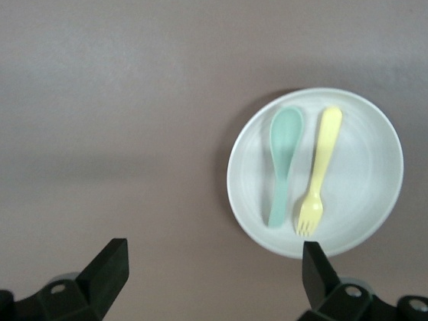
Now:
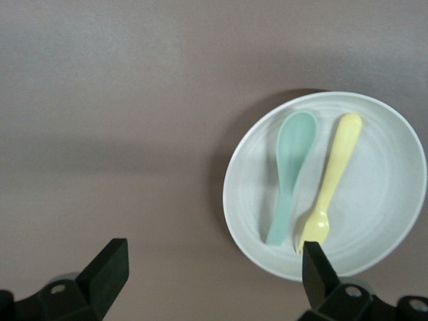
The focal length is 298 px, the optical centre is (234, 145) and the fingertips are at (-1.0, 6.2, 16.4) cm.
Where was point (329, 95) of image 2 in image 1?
[311, 92]
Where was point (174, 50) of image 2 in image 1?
[178, 65]
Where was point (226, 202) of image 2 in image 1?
[230, 191]
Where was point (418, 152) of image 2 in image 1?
[393, 136]
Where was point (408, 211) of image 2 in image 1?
[391, 190]
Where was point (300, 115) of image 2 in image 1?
[287, 111]
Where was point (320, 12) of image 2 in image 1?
[297, 23]
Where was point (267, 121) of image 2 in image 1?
[260, 118]
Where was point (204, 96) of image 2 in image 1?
[206, 101]
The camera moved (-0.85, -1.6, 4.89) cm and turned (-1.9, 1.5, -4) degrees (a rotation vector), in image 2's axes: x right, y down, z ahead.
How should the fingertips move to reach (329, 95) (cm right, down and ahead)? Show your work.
Match in image 1: (311, 92)
Lens distortion: small
Corrected for the turn = (311, 92) rotated by (1.9, -1.5, 4) degrees = (307, 87)
Parallax in x = 307 - 329 = -22 px
Pixels from centre = 307 - 234 = 73 px
Depth = (focal length * move right - pixels from centre * move ahead) / parallax = (298 * (-0.85) - 73 * 4.89) / (-22) = (-253.3 - 356.97) / (-22) = -610.27 / (-22) = 27.7 cm
Right of the camera = (x - centre x) * depth / focal length = (329 - 234) * 27.7 / 298 = 8.8 cm
Down from the camera = (y - centre y) * depth / focal length = (95 - 145) * 27.7 / 298 = -4.6 cm
From the fingertips = (right, down, depth) - fingertips = (8.8, -4.6, 27.7) - (-1.0, 6.2, 16.4) = (9.8, -10.8, 11.3) cm
Between the fingers? no
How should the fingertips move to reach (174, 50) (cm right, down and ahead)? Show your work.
Match in image 1: (178, 65)
Lens distortion: small
Corrected for the turn = (178, 65) rotated by (1.9, -1.5, 4) degrees = (175, 50)
Parallax in x = 175 - 174 = 1 px, too small to triangulate
Estimated depth ~ 26.4 cm
Right of the camera = (x - centre x) * depth / focal length = (174 - 234) * 26.4 / 298 = -5.3 cm
Down from the camera = (y - centre y) * depth / focal length = (50 - 145) * 26.4 / 298 = -8.4 cm
From the fingertips = (right, down, depth) - fingertips = (-5.3, -8.4, 26.4) - (-1.0, 6.2, 16.4) = (-4.3, -14.6, 10.0) cm
Between the fingers? no
